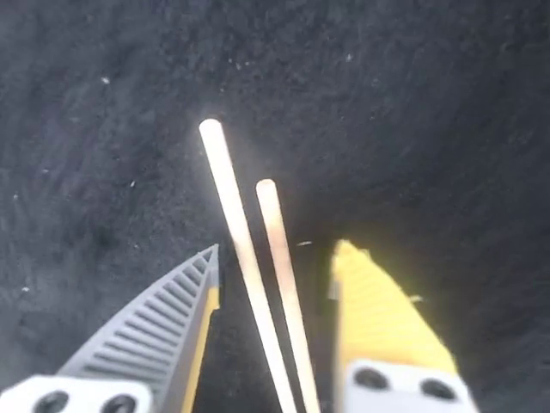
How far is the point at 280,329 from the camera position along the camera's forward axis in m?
0.150

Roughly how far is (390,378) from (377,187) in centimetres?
6.6

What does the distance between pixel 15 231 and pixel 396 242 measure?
126 mm

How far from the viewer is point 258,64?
0.109m

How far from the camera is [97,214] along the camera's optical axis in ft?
0.411

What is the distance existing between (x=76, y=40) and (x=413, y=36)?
9.2cm

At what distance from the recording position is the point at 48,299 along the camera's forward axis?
0.449 ft

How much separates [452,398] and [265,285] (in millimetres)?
77

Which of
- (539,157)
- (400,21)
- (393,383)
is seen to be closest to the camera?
(393,383)

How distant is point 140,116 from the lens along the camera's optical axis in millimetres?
113

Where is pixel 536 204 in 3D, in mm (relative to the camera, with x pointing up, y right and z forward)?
(-1, 94, 135)

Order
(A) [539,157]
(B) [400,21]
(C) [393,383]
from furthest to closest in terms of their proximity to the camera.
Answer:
1. (A) [539,157]
2. (B) [400,21]
3. (C) [393,383]

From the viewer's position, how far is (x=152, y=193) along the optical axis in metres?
0.123

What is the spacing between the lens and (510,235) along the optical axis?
0.140 meters

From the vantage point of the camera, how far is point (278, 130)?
0.386ft

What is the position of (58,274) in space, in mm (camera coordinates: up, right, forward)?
(-25, -70, 133)

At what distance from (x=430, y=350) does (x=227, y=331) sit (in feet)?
0.274

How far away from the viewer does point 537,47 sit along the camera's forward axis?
0.372ft

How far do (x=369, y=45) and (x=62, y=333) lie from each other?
14.2 cm

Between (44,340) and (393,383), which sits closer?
(393,383)

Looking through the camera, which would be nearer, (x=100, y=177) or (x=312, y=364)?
(x=100, y=177)

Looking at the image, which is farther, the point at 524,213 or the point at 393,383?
the point at 524,213

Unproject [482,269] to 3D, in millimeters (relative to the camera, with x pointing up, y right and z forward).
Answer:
(-25, 80, 144)
